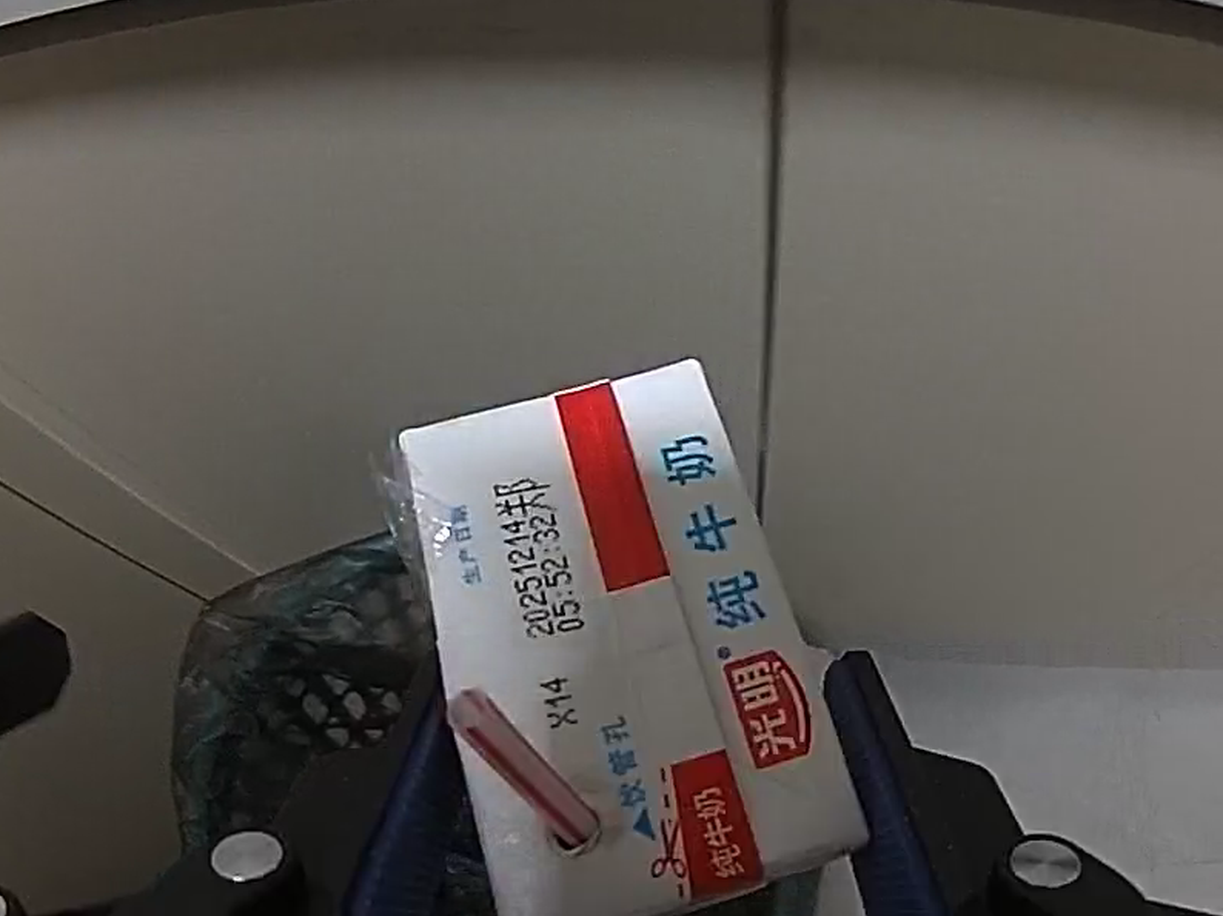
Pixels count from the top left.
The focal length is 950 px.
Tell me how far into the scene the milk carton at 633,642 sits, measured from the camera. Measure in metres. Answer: 0.101 metres
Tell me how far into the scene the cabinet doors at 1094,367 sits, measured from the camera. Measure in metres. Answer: 0.296 metres
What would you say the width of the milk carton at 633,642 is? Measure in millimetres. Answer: 38 millimetres
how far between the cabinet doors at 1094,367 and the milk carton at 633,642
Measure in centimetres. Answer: 25.0 centimetres
